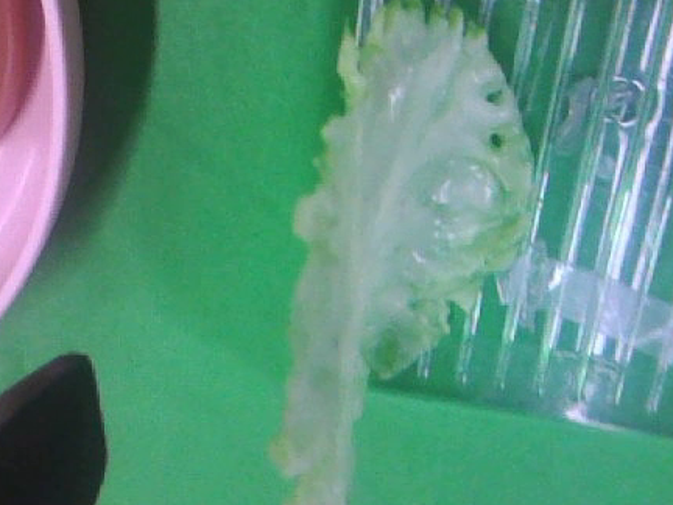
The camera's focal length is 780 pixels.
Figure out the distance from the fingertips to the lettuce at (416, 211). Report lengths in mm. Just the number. 81
